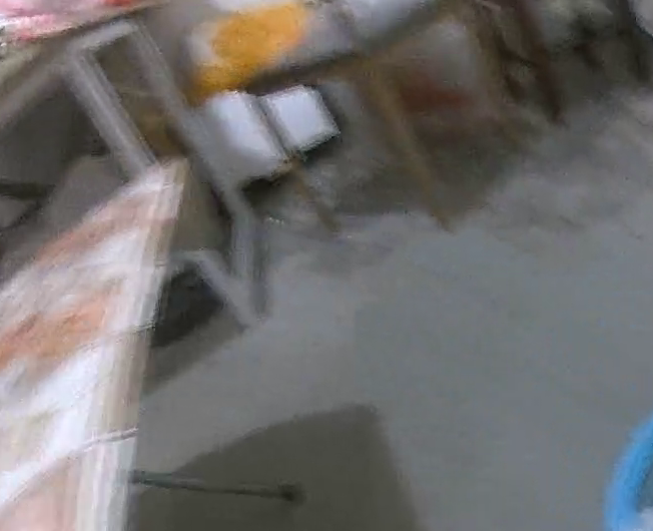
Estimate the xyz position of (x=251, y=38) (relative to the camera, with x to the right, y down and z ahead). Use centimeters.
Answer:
(-29.5, -78.4, 202.6)

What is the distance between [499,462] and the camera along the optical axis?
0.694m

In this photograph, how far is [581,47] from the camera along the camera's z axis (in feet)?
5.067

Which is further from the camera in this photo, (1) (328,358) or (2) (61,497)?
(1) (328,358)

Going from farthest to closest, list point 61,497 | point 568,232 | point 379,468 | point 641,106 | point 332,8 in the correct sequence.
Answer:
point 332,8, point 641,106, point 568,232, point 379,468, point 61,497

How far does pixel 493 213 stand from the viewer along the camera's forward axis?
115.0cm

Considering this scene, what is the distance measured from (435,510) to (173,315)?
0.906 metres

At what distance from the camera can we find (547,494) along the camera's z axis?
623mm

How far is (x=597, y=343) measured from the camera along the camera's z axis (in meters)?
0.764

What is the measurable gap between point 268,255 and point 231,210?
258 millimetres

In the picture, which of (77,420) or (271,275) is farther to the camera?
(271,275)

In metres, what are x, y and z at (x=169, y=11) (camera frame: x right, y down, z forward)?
(-0.640, -0.972, 2.153)

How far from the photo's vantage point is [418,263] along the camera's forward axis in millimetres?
1138

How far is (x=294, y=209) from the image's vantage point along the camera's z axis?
1644 mm

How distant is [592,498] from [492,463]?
0.464 feet

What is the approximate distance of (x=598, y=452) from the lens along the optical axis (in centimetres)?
63.1

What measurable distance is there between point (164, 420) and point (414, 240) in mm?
605

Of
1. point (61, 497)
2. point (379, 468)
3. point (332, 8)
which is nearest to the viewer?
point (61, 497)

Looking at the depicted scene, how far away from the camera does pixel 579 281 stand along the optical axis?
0.884 m

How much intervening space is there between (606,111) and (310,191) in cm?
69.4

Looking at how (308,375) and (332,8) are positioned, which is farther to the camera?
(332,8)

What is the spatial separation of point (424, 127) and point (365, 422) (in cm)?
88.5

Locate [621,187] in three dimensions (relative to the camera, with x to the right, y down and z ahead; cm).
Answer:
(52.1, -16.1, 103.0)
